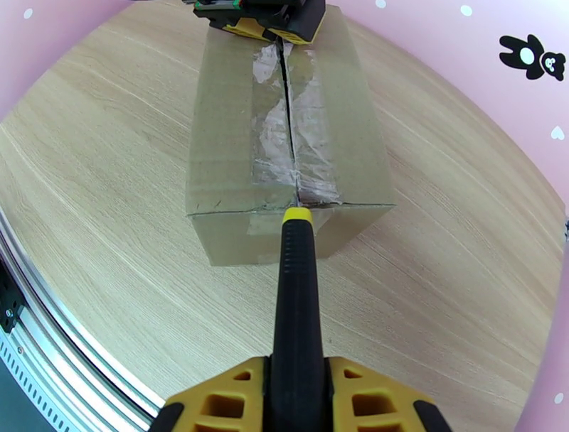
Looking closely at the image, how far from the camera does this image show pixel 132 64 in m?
0.381

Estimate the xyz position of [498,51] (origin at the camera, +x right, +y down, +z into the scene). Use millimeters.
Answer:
(384, -319, 372)

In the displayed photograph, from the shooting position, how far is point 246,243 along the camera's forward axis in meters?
0.224

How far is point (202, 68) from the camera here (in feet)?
0.624

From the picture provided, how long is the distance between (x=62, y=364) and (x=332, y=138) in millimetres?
384

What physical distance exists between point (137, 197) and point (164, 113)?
0.127 meters

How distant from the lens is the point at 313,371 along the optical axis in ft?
0.231

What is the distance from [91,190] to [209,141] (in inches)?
9.79

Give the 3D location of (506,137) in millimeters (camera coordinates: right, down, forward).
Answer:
(455, -181, 490)

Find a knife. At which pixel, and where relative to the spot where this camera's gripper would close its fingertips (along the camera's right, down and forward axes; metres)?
[296, 284], offset (-0.001, -0.029, 0.005)

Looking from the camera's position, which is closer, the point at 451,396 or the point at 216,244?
the point at 216,244

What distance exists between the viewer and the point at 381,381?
0.071 m

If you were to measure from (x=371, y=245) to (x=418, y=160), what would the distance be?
16.2 centimetres

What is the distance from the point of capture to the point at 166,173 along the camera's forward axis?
33.6 centimetres

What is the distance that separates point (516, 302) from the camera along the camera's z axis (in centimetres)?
37.3

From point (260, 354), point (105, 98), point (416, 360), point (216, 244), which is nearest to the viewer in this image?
point (216, 244)

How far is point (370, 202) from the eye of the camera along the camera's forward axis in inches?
6.96
